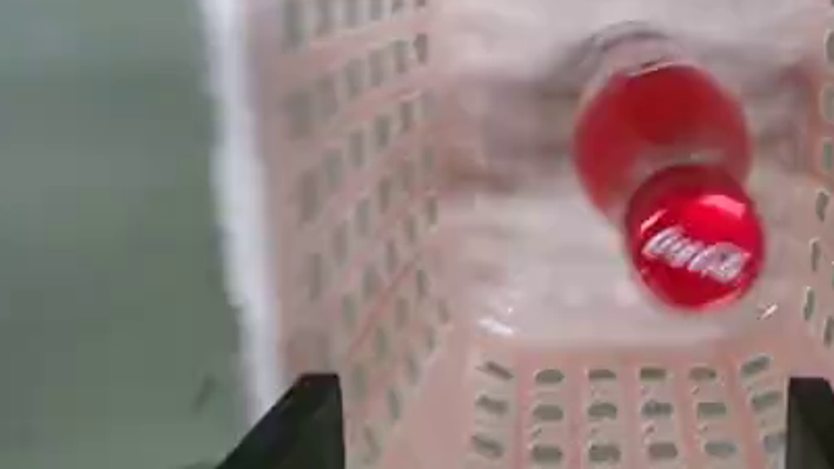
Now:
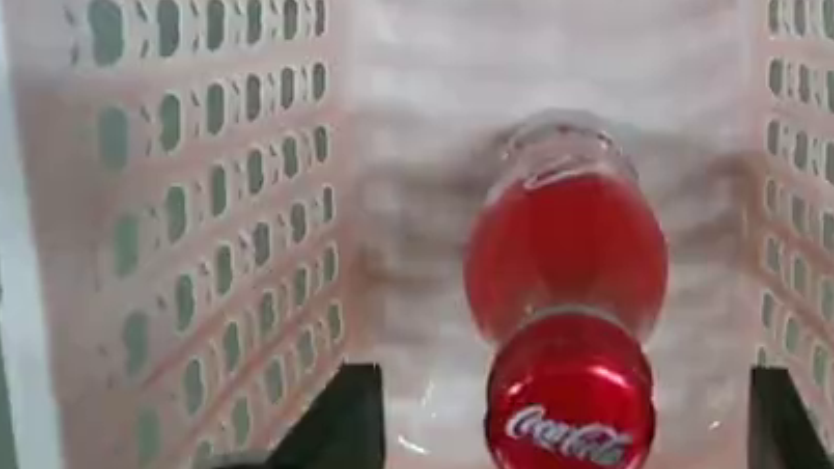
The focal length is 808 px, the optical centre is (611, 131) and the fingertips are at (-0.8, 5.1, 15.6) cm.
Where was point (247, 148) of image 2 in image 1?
[374, 45]
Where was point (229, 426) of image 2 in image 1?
[360, 287]
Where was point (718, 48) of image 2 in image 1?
out of view
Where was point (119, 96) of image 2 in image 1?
out of view
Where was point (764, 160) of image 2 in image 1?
[823, 70]
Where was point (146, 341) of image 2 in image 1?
[315, 196]
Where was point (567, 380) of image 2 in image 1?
[694, 210]
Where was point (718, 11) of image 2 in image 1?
out of view
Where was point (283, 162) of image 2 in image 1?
[396, 62]
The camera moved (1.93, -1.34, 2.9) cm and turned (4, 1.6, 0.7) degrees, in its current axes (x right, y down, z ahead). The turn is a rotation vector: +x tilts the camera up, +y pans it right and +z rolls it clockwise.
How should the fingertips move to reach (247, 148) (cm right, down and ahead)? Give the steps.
Same point in image 1: (374, 45)
Lens distortion: small
Without the rotation = (374, 45) rotated by (-4, -1.6, -0.7) degrees = (350, 104)
Parallax in x = 350 - 247 = 103 px
Pixels from centre = 350 - 611 = -261 px
Depth = (focal length * move right - pixels from centre * move ahead) / parallax = (808 * 1.93 - (-261) * 2.9) / 103 = (1559.44 - (-756.9)) / 103 = 2316.34 / 103 = 22.5 cm
Right of the camera = (x - centre x) * depth / focal length = (247 - 611) * 22.5 / 808 = -10.1 cm
Down from the camera = (y - centre y) * depth / focal length = (148 - 131) * 22.5 / 808 = 0.5 cm
Offset = (right, down, depth) - fingertips = (-10.1, 0.5, 22.5) - (-0.8, 5.1, 15.6) = (-9.3, -4.6, 6.9) cm
Between the fingers? no
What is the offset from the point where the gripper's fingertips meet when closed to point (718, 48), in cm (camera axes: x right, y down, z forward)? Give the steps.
Same point in image 1: out of view, so can't triangulate
Depth by eye: about 30.1 cm
Right of the camera = (x - centre x) * depth / focal length = (718 - 611) * 30.1 / 808 = 4.0 cm
Down from the camera = (y - centre y) * depth / focal length = (48 - 131) * 30.1 / 808 = -3.1 cm
Offset = (right, down, depth) - fingertips = (4.0, -3.1, 30.1) - (-0.8, 5.1, 15.6) = (4.8, -8.2, 14.5) cm
Between the fingers? no
